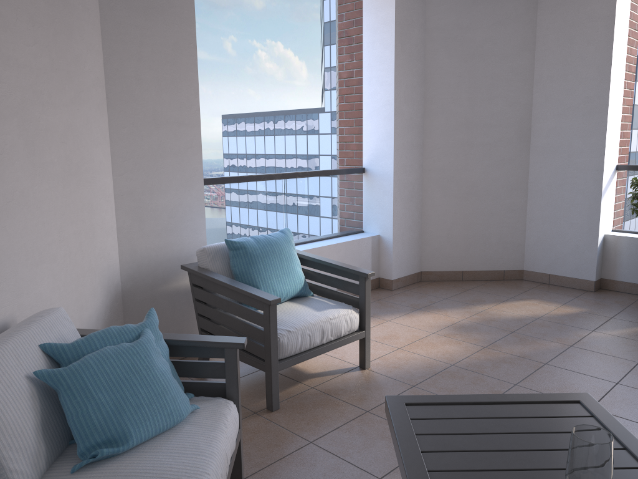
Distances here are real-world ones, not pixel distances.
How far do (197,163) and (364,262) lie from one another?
2.02 m

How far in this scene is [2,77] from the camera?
1990 millimetres

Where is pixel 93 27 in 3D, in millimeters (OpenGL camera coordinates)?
(-1149, 1079, -2819)

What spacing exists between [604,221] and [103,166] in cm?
414

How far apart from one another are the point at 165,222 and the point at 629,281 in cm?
395

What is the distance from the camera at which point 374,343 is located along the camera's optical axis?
373 centimetres

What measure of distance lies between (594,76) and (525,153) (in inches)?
33.1

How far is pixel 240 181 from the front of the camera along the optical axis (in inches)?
160

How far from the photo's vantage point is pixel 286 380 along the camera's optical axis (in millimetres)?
3164

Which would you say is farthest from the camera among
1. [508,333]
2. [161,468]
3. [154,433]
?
[508,333]

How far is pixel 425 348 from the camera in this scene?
3.63m

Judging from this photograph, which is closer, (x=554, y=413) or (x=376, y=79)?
(x=554, y=413)

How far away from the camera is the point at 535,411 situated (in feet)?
5.94

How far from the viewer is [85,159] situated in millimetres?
2699

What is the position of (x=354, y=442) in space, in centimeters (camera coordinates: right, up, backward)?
(16, -92, -251)

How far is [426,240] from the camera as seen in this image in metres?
5.26

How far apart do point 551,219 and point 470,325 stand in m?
1.64

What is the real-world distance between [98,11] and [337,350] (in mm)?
2409

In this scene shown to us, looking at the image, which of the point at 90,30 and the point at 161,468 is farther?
the point at 90,30

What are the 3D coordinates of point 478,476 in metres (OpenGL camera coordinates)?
(0.42, -0.63, -1.47)

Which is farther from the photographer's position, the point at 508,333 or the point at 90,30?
the point at 508,333

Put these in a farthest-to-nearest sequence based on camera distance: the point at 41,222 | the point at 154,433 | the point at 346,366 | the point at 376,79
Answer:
1. the point at 376,79
2. the point at 346,366
3. the point at 41,222
4. the point at 154,433

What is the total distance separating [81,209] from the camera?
265cm
